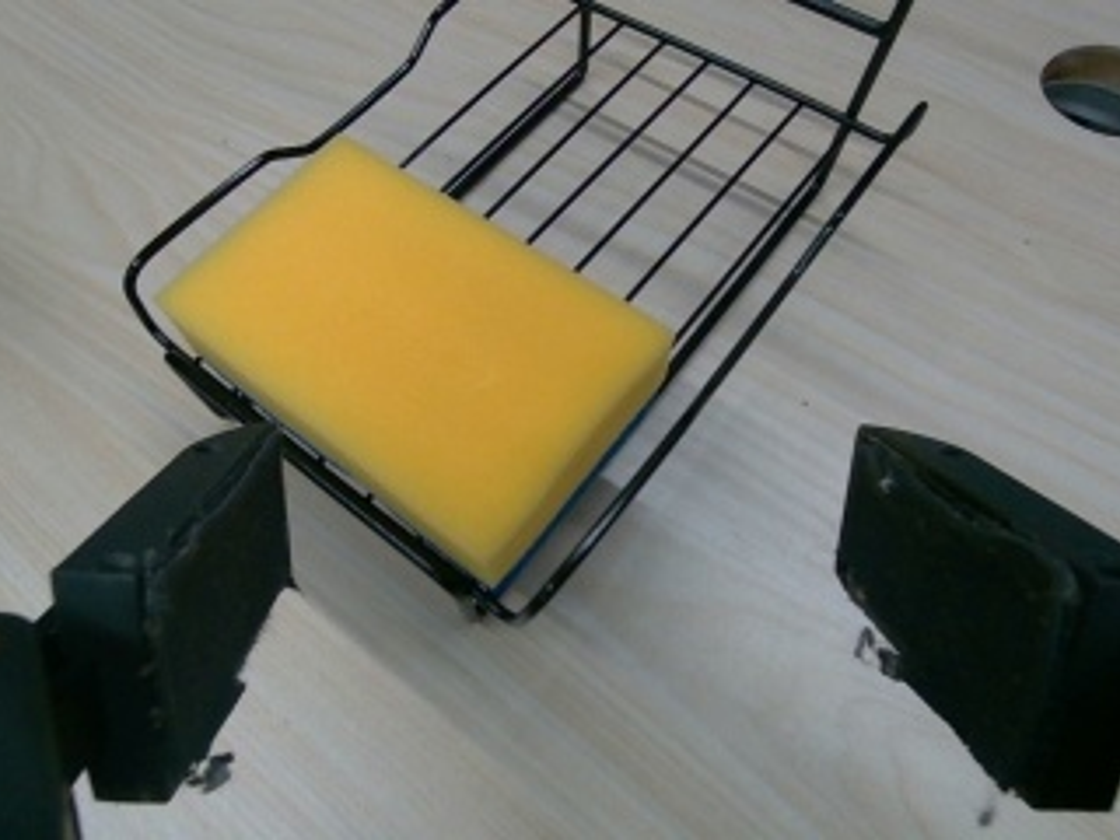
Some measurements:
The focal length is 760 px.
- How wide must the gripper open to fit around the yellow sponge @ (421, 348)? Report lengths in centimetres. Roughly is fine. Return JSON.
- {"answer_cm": 7}
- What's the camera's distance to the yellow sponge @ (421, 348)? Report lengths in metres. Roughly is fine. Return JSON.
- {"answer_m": 0.18}
